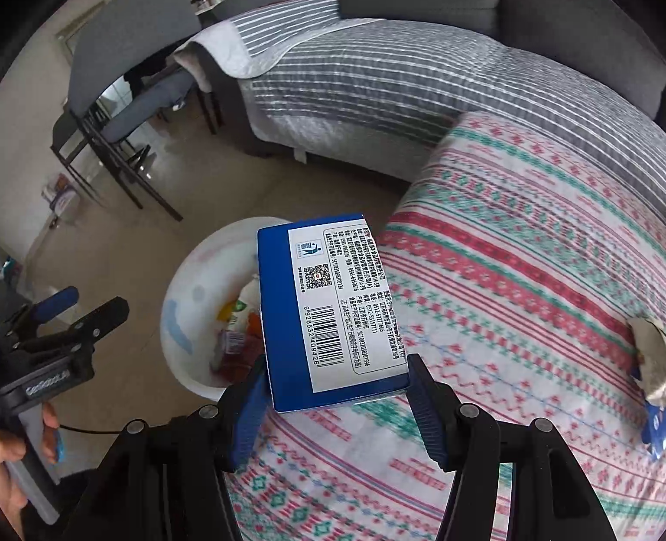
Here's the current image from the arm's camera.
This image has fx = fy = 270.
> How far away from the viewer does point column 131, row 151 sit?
149.4 cm
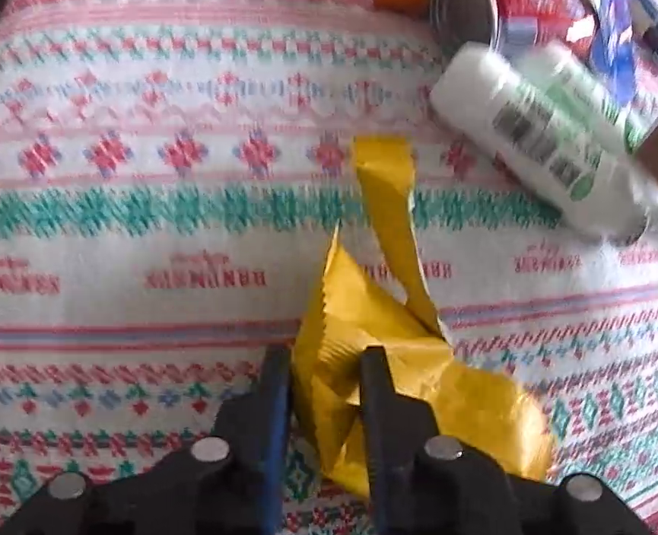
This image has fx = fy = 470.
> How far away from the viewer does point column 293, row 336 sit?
15.2 cm
